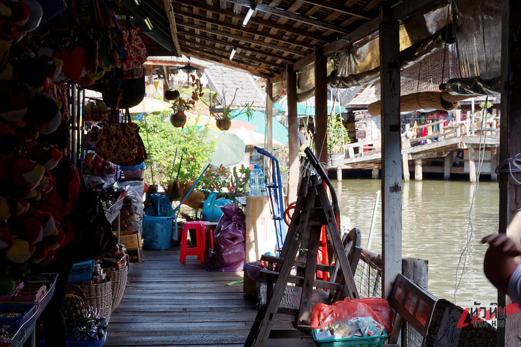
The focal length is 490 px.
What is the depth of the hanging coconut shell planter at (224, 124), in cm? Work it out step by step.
Edge pixels: (215, 124), (231, 124)
Real size: about 28.0 cm
Size in pixels = 231 - 215 = 16 px
Distance = focal length * real size / size in pixels = 490 * 28.0 / 16 = 857.5 cm
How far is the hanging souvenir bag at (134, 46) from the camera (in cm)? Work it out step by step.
Edge pixels: (133, 27), (135, 68)
Real size: about 30.6 cm
Size in pixels = sqrt((135 - 133)^2 + (68 - 27)^2) = 41 px
Distance = focal length * real size / size in pixels = 490 * 30.6 / 41 = 365.7 cm
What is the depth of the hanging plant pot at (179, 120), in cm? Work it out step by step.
Edge pixels: (169, 119), (186, 119)
Real size: about 28.3 cm
Size in pixels = 186 - 169 = 17 px
Distance = focal length * real size / size in pixels = 490 * 28.3 / 17 = 815.7 cm
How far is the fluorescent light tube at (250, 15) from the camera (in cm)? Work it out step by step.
Edge pixels: (255, 4), (242, 26)
Real size: about 25.5 cm
Size in pixels = sqrt((255 - 242)^2 + (26 - 4)^2) = 26 px
Distance = focal length * real size / size in pixels = 490 * 25.5 / 26 = 480.6 cm
